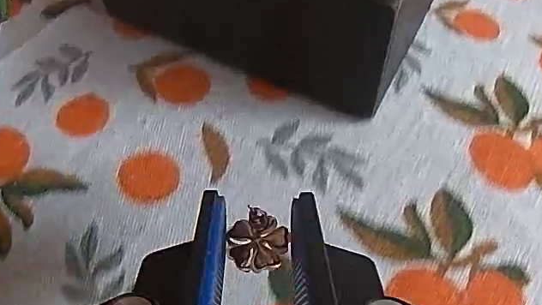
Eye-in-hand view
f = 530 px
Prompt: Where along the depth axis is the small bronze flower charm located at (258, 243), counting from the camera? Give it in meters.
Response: Roughly 0.118 m.

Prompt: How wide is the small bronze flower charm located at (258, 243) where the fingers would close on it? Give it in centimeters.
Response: Roughly 1.5 cm.

